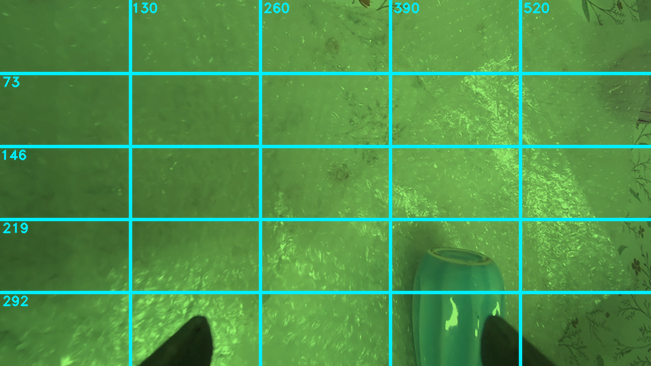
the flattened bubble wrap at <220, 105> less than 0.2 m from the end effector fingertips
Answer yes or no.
yes

